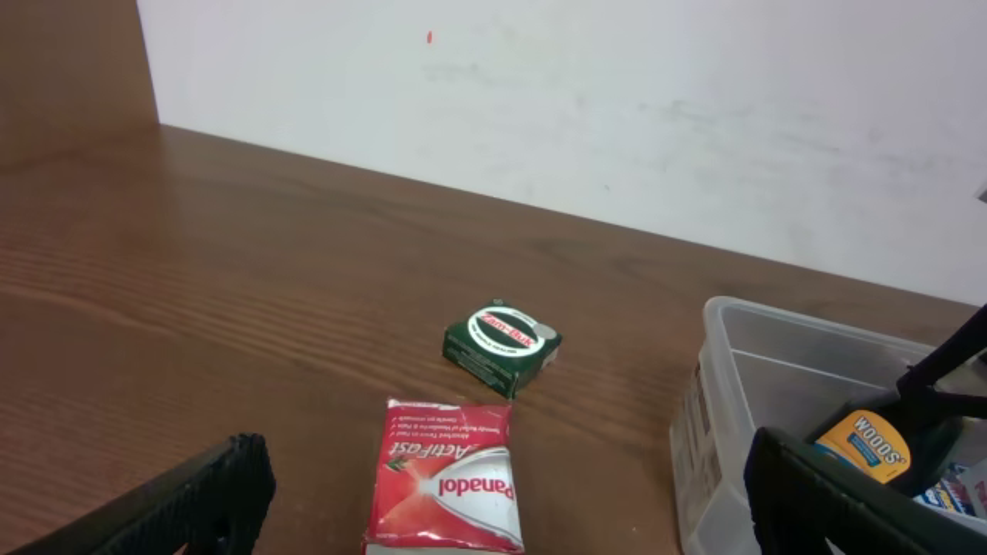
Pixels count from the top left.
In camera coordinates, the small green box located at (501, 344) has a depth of 34.4 cm.
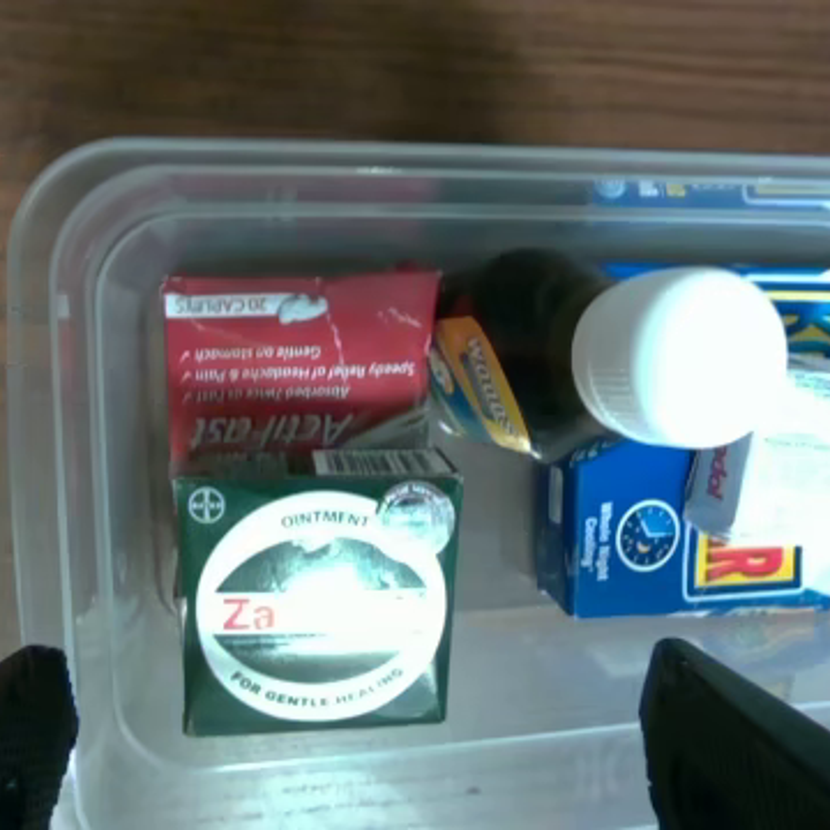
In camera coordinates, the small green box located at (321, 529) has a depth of 16.4 cm.
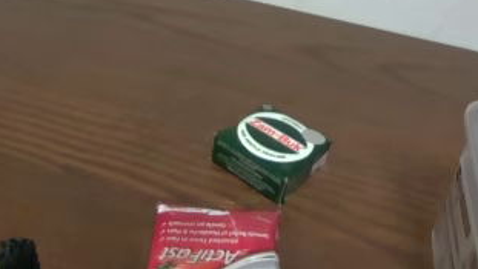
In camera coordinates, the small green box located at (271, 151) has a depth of 34.3 cm.
